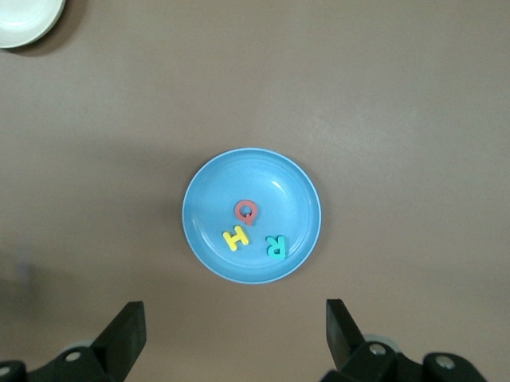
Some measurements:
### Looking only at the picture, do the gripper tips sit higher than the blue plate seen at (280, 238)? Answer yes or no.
no

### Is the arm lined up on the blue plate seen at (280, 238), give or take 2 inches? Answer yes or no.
no

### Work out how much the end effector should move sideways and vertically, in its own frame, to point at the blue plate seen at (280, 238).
right 1.9 inches, down 1.6 inches

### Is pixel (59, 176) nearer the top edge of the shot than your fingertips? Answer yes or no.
yes

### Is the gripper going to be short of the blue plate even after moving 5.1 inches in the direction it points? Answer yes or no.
yes

